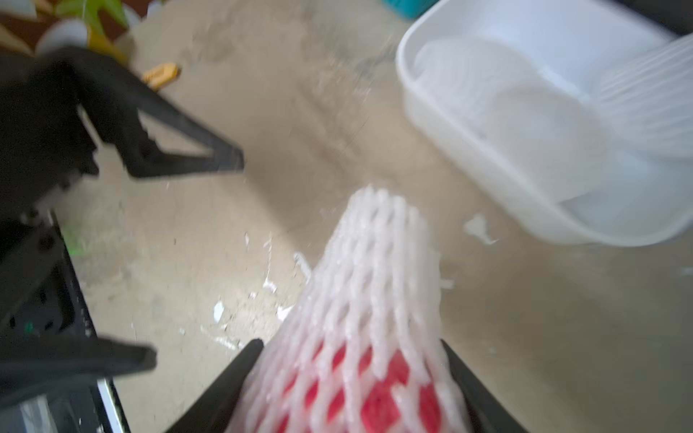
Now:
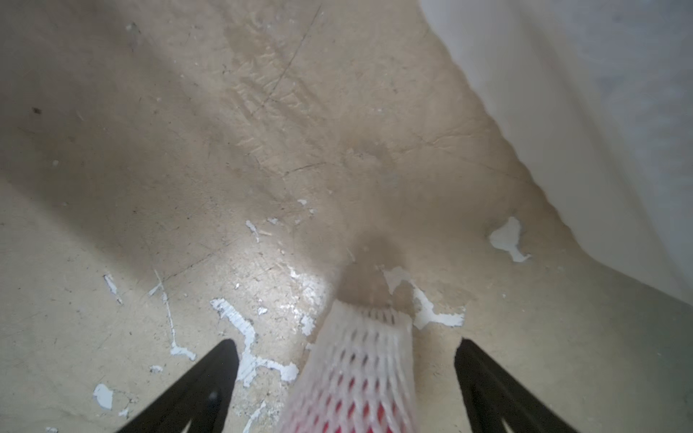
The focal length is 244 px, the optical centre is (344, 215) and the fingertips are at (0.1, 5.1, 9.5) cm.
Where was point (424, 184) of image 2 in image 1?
[418, 192]
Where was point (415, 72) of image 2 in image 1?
[408, 143]
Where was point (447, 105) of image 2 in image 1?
[426, 156]
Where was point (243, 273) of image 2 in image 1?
[313, 238]
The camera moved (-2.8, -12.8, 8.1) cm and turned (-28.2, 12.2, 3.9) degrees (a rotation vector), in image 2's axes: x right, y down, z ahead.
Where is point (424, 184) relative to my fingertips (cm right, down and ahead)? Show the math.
In image 1: (418, 192)
Lens distortion: small
Corrected for the turn = (418, 192) rotated by (28.2, -12.2, -3.9) degrees = (365, 53)
Parallax in y = 53 - 184 = -131 px
Pixels from centre = 53 - 215 = -162 px
Depth = (focal length × move down - pixels from centre × move ahead) / parallax = (244 × (-12.8) - (-162) × 8.1) / (-131) = (-3123.2 - (-1312.2)) / (-131) = -1811 / (-131) = 13.8 cm
Right of the camera ≈ 4.5 cm
Down from the camera ≈ -1.6 cm
From the fingertips = (right, down, depth) - fingertips = (4.5, -1.6, 13.8) - (0.1, 5.1, 9.5) = (4.4, -6.7, 4.3) cm
Between the fingers? no
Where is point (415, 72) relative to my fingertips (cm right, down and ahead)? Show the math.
In image 1: (408, 143)
Lens distortion: small
Corrected for the turn = (408, 143) rotated by (28.2, -12.2, -3.9) degrees = (354, -24)
Parallax in y = -24 - 72 = -96 px
Pixels from centre = -24 - 215 = -239 px
Depth = (focal length × move down - pixels from centre × move ahead) / parallax = (244 × (-12.8) - (-239) × 8.1) / (-96) = (-3123.2 - (-1935.9)) / (-96) = -1187.3 / (-96) = 12.4 cm
Right of the camera ≈ 3.6 cm
Down from the camera ≈ -6.9 cm
From the fingertips = (right, down, depth) - fingertips = (3.6, -6.9, 12.4) - (0.1, 5.1, 9.5) = (3.5, -12.0, 2.9) cm
Between the fingers? no
